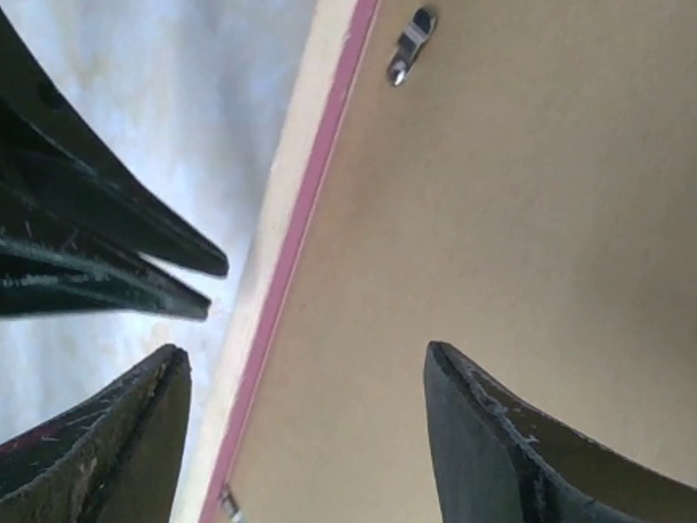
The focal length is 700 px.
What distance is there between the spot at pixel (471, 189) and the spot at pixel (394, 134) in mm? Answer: 32 millimeters
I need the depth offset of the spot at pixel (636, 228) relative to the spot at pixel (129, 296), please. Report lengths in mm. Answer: -59 millimeters
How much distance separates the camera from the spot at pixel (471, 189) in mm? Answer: 197 millimeters
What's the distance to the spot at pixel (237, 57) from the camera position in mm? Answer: 264 millimeters
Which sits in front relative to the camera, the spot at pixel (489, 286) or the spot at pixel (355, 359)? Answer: The spot at pixel (489, 286)
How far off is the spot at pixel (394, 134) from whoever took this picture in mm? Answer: 214 millimeters
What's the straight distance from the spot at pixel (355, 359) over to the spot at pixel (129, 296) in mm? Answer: 78 millimeters
